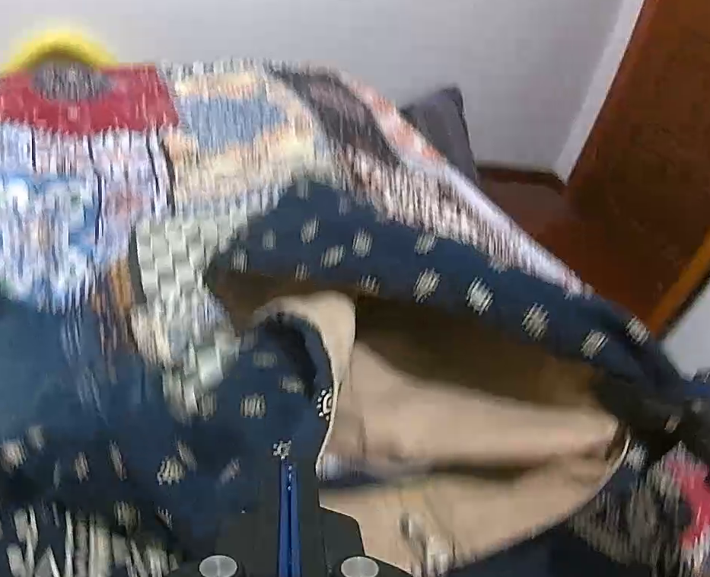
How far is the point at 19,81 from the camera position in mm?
403

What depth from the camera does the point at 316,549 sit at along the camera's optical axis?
0.272 feet

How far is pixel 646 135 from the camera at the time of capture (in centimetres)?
164.8

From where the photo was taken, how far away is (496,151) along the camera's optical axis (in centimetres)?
190.6

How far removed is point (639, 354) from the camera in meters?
0.177

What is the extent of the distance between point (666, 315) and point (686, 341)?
4.09 inches

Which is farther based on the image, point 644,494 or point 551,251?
point 551,251

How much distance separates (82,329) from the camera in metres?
0.308

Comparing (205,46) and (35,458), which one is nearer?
(35,458)

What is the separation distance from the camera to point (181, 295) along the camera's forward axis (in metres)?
0.328

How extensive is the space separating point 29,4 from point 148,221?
3.264 feet

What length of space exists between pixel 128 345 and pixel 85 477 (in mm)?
126

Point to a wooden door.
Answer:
(692, 97)

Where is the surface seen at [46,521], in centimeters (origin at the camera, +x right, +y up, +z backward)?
(-14.7, -10.9, -16.7)

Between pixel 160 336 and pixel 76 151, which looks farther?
pixel 76 151

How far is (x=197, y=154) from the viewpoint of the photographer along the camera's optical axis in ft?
1.499

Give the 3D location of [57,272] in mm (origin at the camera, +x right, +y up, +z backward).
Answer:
(-257, 22, -350)

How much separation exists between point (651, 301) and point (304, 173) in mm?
1742
